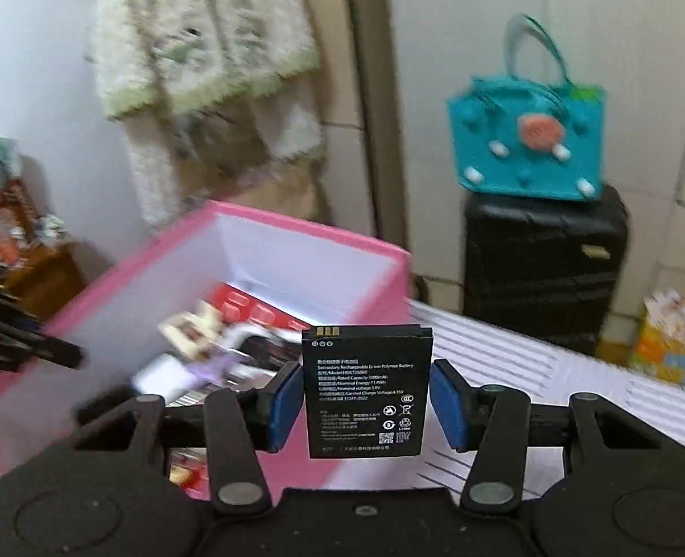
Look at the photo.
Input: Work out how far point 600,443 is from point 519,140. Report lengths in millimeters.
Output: Best guess: 783 millimeters.
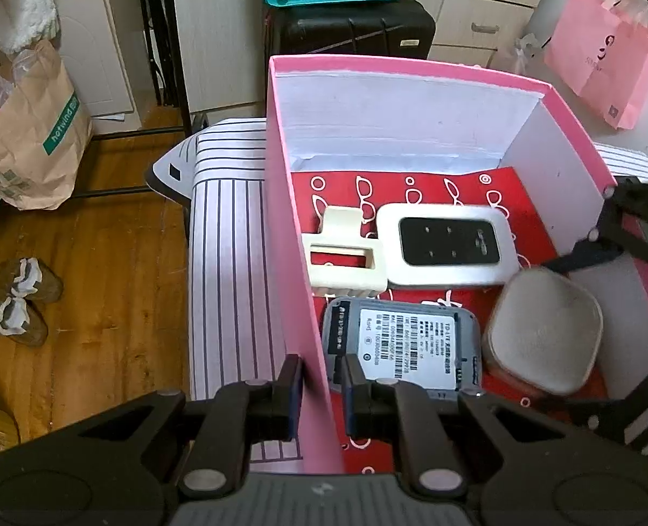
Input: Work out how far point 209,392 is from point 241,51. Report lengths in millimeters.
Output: Best guess: 932 millimeters.
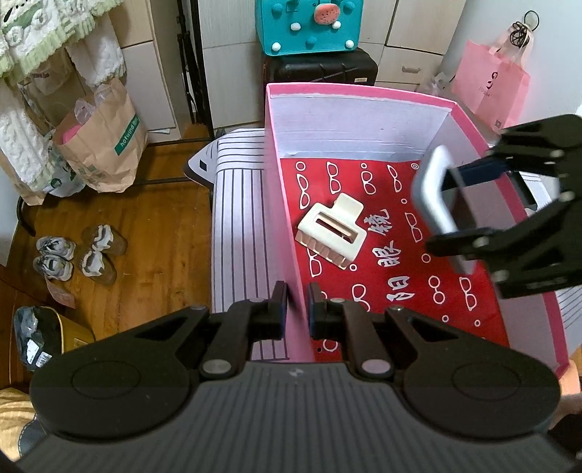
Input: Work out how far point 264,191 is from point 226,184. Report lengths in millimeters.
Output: Best guess: 45 millimeters.
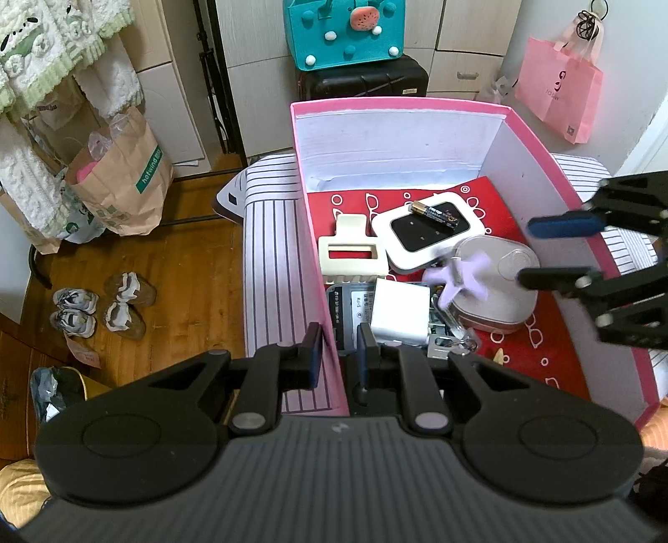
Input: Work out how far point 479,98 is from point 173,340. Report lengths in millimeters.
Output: Best guess: 1486 millimeters.
